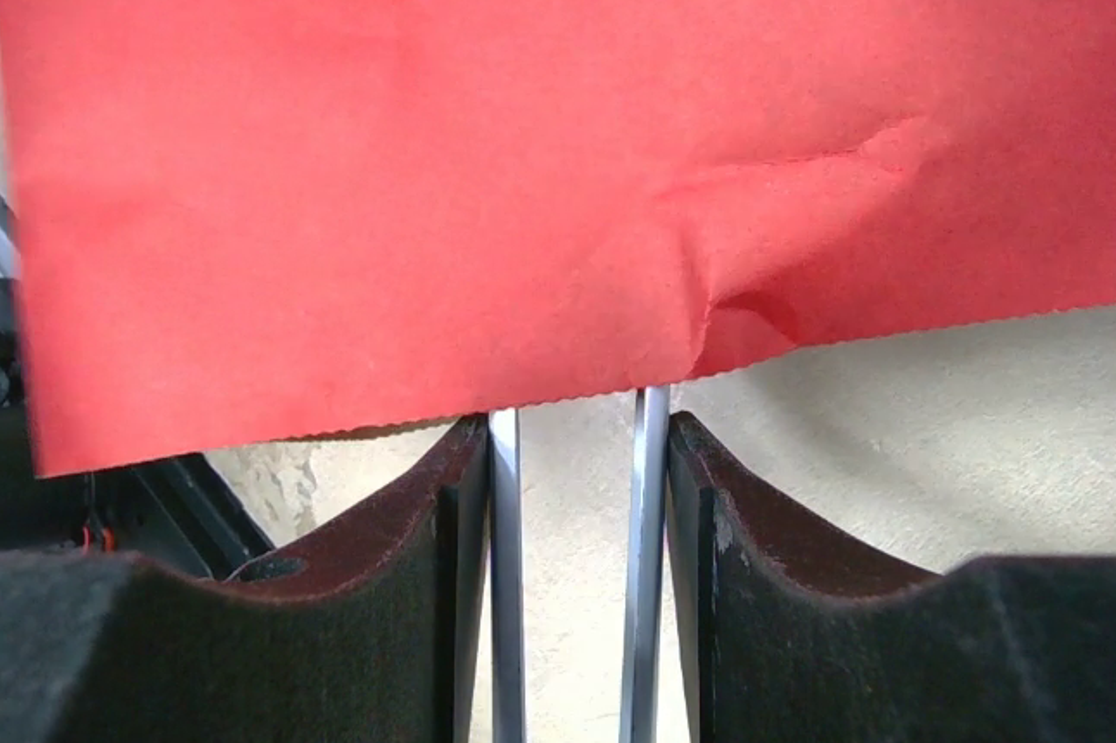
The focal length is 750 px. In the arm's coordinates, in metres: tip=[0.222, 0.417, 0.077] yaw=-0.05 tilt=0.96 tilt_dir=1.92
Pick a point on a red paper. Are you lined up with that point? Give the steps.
Red paper: at (448, 168)
Spot straight below the gripper: (693, 396)
Offset right in the image: about 0.000 m
Offset up in the image: about 0.044 m
Image right, in the arm's axes = (cos(yaw), sin(yaw)) = (cos(-0.05), sin(-0.05)) = (0.999, -0.050)
Image up, in the arm's axes = (-sin(yaw), cos(yaw)) = (0.050, 0.999)
Move = offset right * image right + offset up * image up = 0.000 * (0.999, -0.050) + 0.044 * (0.050, 0.999) = (0.002, 0.044) m
New position = tip + move = (0.222, 0.417) + (0.002, 0.044) = (0.224, 0.461) m
Distance to move = sqrt(0.002^2 + 0.044^2) = 0.044 m
Lined up (within 0.02 m)? 0.044 >= 0.02, so no
